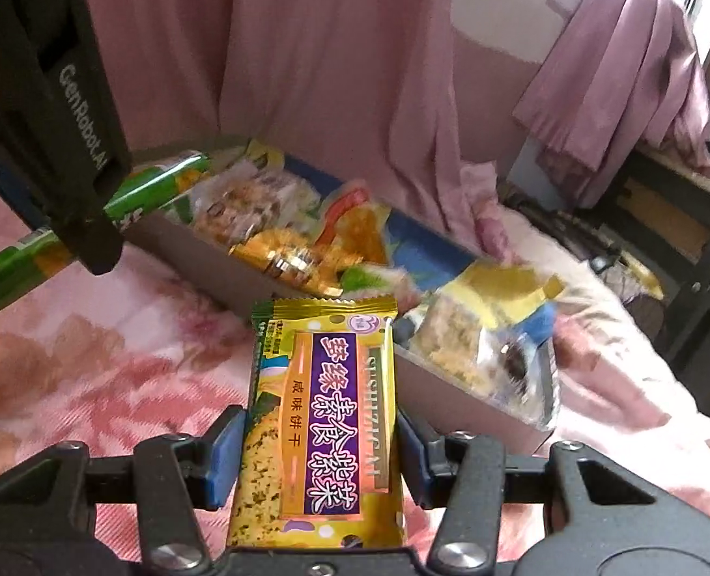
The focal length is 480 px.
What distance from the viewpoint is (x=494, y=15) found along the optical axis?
2.176ft

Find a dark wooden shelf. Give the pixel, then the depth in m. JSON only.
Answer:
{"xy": [706, 254], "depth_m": 0.666}

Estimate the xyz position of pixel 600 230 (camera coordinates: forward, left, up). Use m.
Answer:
(0.891, -0.495, 0.117)

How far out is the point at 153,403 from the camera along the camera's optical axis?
8.02 inches

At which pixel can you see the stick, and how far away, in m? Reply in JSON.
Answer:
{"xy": [16, 271], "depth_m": 0.136}

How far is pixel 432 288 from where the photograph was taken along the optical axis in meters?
0.443

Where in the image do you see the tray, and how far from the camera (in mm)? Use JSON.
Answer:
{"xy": [185, 248], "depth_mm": 282}

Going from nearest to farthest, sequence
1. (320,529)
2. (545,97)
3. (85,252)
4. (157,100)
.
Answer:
(320,529), (85,252), (157,100), (545,97)

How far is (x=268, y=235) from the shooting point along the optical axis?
11.31 inches

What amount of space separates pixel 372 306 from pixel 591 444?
276 mm

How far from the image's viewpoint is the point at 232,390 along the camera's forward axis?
0.237 metres

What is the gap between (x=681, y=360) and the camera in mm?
1576

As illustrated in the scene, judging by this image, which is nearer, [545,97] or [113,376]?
[113,376]

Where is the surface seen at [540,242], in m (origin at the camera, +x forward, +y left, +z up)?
(0.559, -0.224, 0.055)

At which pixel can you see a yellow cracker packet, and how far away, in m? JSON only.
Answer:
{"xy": [325, 424], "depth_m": 0.133}

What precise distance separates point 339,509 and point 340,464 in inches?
0.52

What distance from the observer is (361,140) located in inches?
23.50

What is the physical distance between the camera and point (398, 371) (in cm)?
26.5

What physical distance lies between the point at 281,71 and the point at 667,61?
2.336 feet

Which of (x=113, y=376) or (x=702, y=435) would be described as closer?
(x=113, y=376)

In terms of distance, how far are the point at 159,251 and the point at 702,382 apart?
193.1 cm
